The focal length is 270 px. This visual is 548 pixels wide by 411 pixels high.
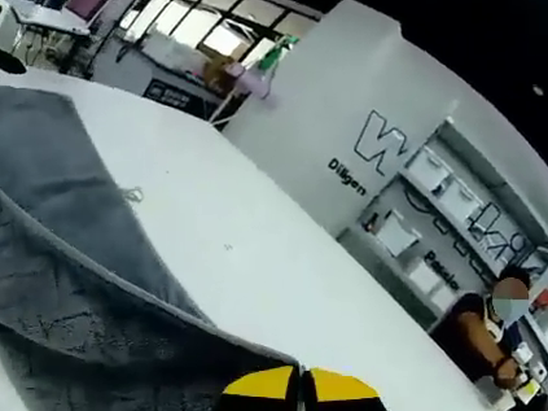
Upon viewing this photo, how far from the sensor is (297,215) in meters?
0.863

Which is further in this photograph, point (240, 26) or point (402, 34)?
point (240, 26)

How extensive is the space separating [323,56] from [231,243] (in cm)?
274.6

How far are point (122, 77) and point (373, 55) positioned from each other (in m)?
2.449

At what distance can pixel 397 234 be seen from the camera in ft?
6.515

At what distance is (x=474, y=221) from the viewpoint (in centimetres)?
208.9

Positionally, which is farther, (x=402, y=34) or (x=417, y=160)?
(x=402, y=34)

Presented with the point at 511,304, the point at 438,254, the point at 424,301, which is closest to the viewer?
the point at 511,304

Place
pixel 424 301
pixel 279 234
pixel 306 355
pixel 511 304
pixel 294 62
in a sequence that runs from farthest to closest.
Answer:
pixel 294 62 → pixel 424 301 → pixel 511 304 → pixel 279 234 → pixel 306 355

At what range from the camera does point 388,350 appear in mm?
483

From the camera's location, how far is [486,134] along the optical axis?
6.713 ft

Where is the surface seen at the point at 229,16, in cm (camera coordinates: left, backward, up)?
(79.8, -382.3, 325.1)

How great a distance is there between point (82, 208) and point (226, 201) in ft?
1.109

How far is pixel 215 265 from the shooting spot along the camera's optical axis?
36.9 cm

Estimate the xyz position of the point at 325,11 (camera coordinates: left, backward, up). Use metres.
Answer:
(-0.636, -3.066, 2.740)

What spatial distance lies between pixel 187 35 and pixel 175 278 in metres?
5.231

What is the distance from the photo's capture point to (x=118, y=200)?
325 mm

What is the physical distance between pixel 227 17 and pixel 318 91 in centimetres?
270.9

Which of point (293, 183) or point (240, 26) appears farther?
point (240, 26)

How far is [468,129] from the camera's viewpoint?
2.127m

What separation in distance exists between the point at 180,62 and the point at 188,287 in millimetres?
2514

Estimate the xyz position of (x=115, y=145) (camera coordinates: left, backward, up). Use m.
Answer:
(0.297, -0.449, 0.121)

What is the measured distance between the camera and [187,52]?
2183 millimetres
